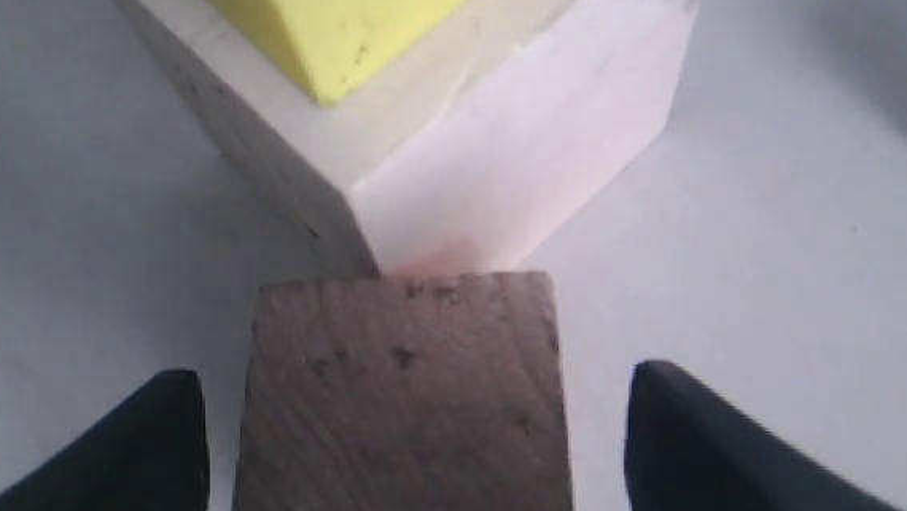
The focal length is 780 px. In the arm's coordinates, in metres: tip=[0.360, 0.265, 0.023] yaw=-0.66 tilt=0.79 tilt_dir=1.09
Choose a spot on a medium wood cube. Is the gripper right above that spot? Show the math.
Medium wood cube: at (404, 444)
Going straight down, the gripper lands at: (416, 427)
Gap right in the image ≈ -0.002 m
Gap up in the image ≈ -0.003 m
Image right, in the arm's axes = (cos(yaw), sin(yaw)) = (cos(-0.66), sin(-0.66)) = (0.790, -0.613)
Image up, in the arm's axes = (-sin(yaw), cos(yaw)) = (0.613, 0.790)
Move = gap right × image right + gap up × image up = -0.002 × (0.790, -0.613) + (-0.003) × (0.613, 0.790) = (-0.003, -0.001) m
Goal = tip + move = (0.360, 0.265) + (-0.003, -0.001) = (0.357, 0.264) m
Distance to move = √((-0.003)² + (-0.001)²) = 0.003 m
Lined up (within 0.02 m)? 0.003 < 0.02, so yes
